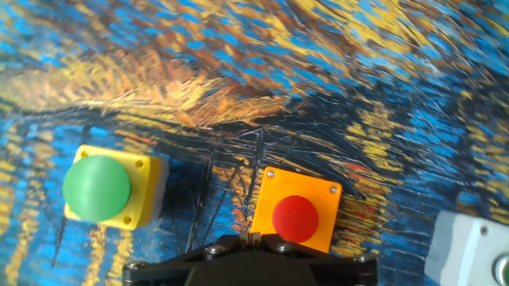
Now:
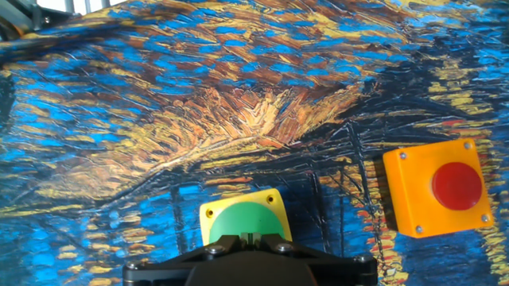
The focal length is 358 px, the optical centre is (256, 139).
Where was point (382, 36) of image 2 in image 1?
[327, 62]
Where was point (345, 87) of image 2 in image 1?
[272, 96]
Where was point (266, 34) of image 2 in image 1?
[221, 20]
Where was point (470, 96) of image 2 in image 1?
[385, 150]
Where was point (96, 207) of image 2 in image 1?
[22, 116]
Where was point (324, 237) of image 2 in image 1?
[195, 218]
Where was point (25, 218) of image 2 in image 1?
out of view
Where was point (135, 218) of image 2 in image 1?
[48, 137]
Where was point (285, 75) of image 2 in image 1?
[223, 65]
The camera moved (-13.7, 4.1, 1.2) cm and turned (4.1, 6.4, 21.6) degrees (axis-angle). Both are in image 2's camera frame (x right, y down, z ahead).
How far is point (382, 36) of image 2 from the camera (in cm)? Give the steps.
In image 1: (327, 62)
Lens distortion: small
Without the rotation = (327, 62) rotated by (-4.1, -6.4, -21.6) degrees = (259, 76)
Shift in x = 259 - 382 = -123 px
Pixels from centre = 259 - 256 = 3 px
Depth = (focal length · move right - pixels from centre · move ahead) / shift = (358 · (-13.7) - 3 · 1.2) / (-123) = (-4904.6 - 3.6) / (-123) = -4908.2 / (-123) = 39.9 cm
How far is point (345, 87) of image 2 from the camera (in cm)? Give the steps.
In image 1: (272, 96)
Lens distortion: small
Without the rotation = (272, 96) rotated by (-4.1, -6.4, -21.6) degrees = (221, 126)
Shift in x = 221 - 345 = -124 px
Pixels from centre = 221 - 256 = -35 px
Depth = (focal length · move right - pixels from centre · move ahead) / shift = (358 · (-13.7) - (-35) · 1.2) / (-124) = (-4904.6 - (-42)) / (-124) = -4862.6 / (-124) = 39.2 cm
